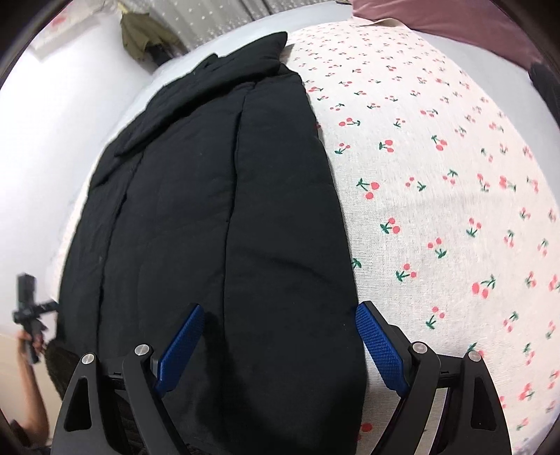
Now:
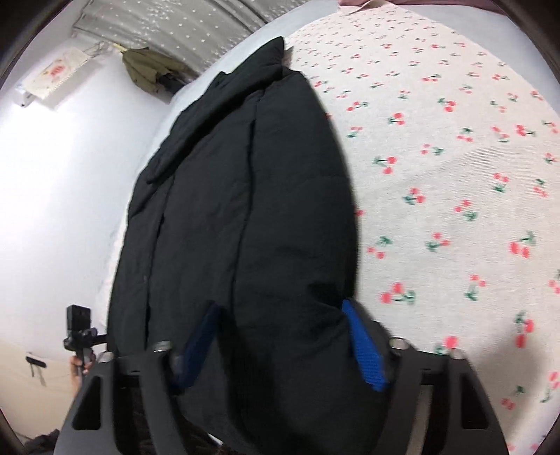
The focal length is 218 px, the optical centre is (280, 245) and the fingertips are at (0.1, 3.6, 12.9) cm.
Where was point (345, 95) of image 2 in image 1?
[339, 108]
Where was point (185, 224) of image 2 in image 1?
[150, 208]
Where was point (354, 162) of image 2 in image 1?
[337, 179]
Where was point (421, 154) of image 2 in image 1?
[404, 186]
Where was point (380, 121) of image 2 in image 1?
[370, 144]
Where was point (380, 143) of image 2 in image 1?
[366, 166]
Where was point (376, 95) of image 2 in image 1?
[370, 116]
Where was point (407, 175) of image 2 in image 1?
[387, 204]
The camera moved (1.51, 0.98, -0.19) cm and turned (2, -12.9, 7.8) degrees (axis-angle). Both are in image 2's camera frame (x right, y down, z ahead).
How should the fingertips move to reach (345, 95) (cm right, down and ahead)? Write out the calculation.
Match in image 1: (339, 108)
Lens distortion: too large to triangulate
Estimated depth: about 17.9 cm
Right of the camera: about 6.7 cm
Down from the camera: about -15.6 cm
From the fingertips = (right, down, depth) - fingertips = (6.7, -15.6, 17.9) - (0.1, 3.6, 12.9) = (6.6, -19.2, 5.0) cm
Between the fingers? no
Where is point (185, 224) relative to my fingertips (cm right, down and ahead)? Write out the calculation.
Match in image 1: (150, 208)
Lens distortion: too large to triangulate
Estimated depth: about 24.3 cm
Right of the camera: about -11.4 cm
Down from the camera: about -2.6 cm
From the fingertips = (right, down, depth) - fingertips = (-11.4, -2.6, 24.3) - (0.1, 3.6, 12.9) = (-11.5, -6.2, 11.4) cm
Between the fingers? no
